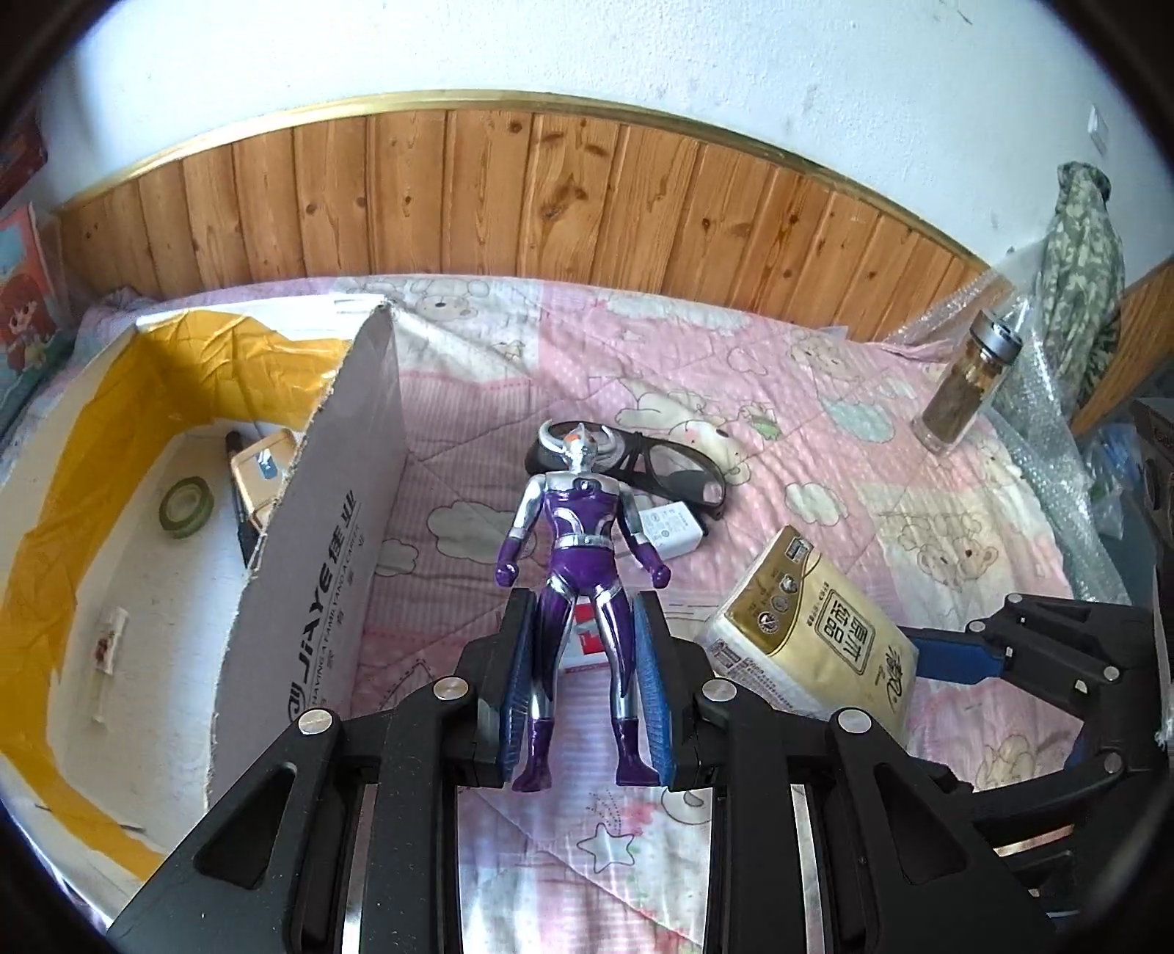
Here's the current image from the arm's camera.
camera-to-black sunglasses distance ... 31.0 centimetres
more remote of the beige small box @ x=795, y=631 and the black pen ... the black pen
